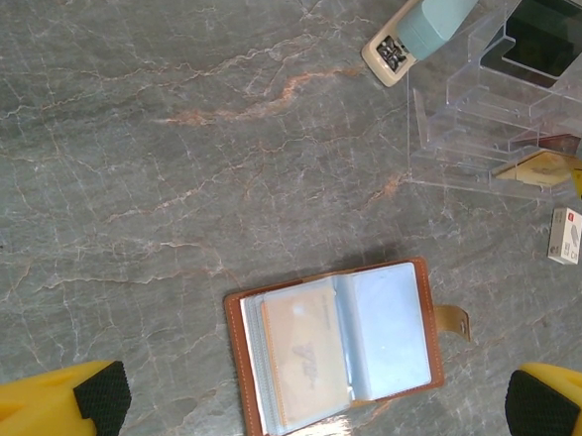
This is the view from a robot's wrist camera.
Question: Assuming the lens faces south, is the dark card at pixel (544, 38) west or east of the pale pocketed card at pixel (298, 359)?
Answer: west

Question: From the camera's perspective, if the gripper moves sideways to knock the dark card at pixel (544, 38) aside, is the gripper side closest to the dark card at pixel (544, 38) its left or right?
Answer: right

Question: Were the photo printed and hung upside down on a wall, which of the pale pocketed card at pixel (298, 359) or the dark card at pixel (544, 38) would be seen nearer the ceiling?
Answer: the pale pocketed card

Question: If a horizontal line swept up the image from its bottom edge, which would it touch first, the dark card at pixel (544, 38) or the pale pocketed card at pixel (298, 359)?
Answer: the pale pocketed card

